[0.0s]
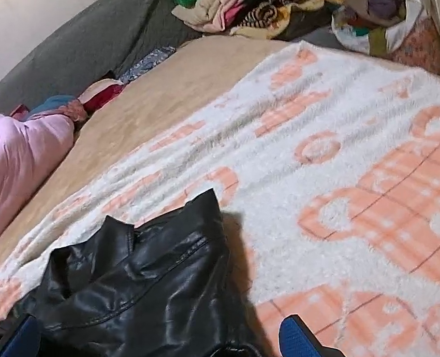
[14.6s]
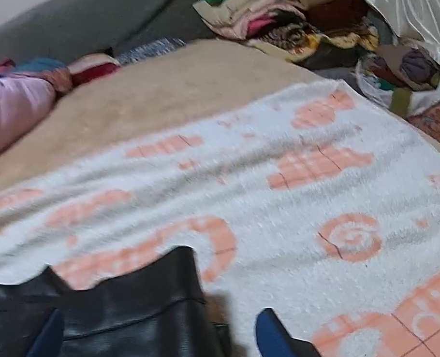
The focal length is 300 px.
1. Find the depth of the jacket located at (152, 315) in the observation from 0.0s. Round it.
9 inches
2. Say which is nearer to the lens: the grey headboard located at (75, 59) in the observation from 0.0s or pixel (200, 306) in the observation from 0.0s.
pixel (200, 306) in the observation from 0.0s
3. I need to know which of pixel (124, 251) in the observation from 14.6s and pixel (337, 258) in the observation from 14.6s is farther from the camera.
pixel (124, 251) in the observation from 14.6s
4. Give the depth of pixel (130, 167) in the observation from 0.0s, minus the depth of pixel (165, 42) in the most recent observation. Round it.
-40 inches
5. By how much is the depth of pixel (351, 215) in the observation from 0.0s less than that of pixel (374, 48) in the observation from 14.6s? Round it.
43 inches
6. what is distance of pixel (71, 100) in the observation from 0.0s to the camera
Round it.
55 inches
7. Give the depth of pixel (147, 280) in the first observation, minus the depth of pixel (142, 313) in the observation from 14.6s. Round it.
4 inches
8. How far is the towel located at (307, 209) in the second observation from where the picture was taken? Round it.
12 inches
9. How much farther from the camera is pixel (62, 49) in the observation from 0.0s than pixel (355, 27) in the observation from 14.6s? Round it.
13 inches
